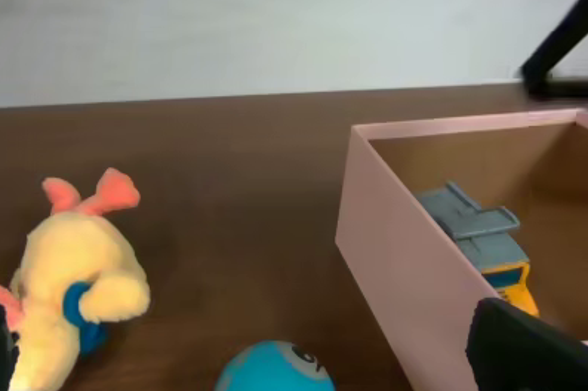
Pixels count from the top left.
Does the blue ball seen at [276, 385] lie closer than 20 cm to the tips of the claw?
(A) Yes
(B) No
(A)
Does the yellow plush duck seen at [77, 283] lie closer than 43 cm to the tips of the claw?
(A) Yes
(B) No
(A)
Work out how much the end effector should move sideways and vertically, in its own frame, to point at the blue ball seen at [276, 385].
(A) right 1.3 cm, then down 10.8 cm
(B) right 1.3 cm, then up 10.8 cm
(A)
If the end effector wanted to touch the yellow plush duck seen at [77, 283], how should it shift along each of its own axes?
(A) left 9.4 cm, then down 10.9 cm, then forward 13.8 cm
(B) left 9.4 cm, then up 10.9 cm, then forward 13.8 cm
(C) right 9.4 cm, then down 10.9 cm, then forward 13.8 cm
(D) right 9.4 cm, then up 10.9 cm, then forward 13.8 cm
(A)
